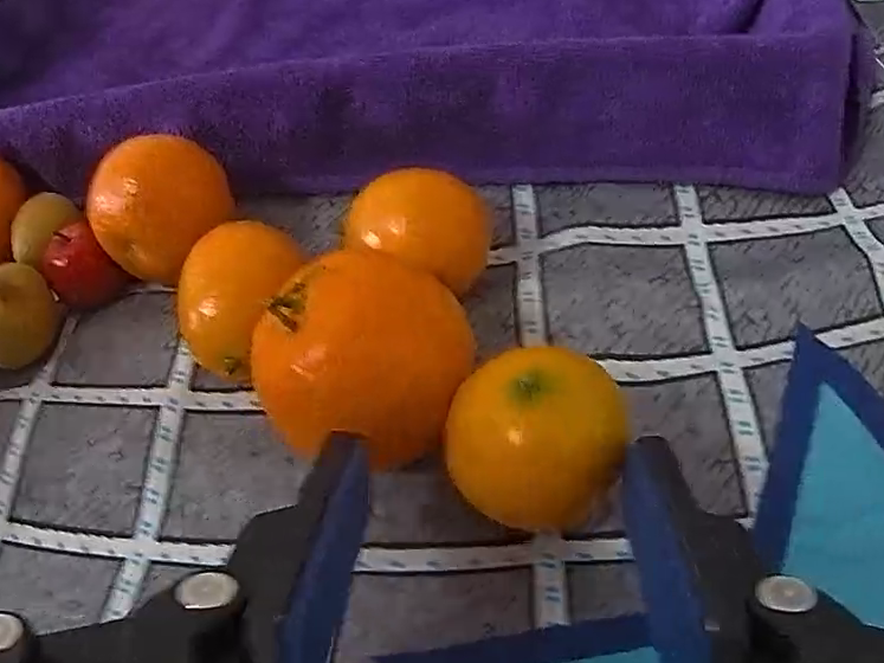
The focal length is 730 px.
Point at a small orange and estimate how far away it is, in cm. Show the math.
Location: (534, 435)
Edge pixels: (505, 526), (564, 348)
Apparent size = √((564 - 505)² + (526 - 348)²) = 188 px
True size ≈ 3.2 cm
Distance from the camera = focal length · true size / apparent size = 730 · 3.2 / 188 = 12.4 cm
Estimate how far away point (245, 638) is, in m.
0.07
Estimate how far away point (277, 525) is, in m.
0.09
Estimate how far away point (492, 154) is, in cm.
18.6
